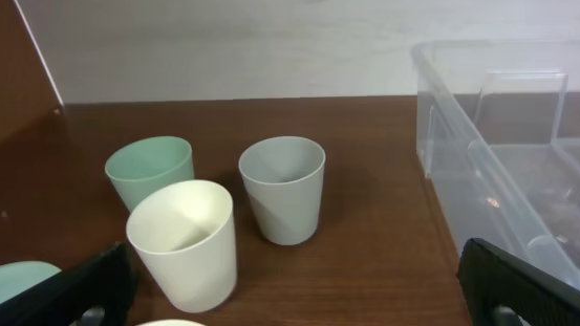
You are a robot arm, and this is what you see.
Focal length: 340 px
From this vantage point, how far off is the pale green cup at 149,164? -> Roughly 0.356 meters.
Is the container at 527,105 sitting left or right of the fingertips? -> Right.
Could you estimate how far the grey cup at 282,163 is from the fingertips of the gripper? -> Roughly 0.251 meters.
Quick check: fingertips to the container at 527,105, along the approach axis, how far? -> Roughly 0.321 meters.
Identify whether the pale green cup at 149,164 is left or right of the gripper in the image. -> Left.
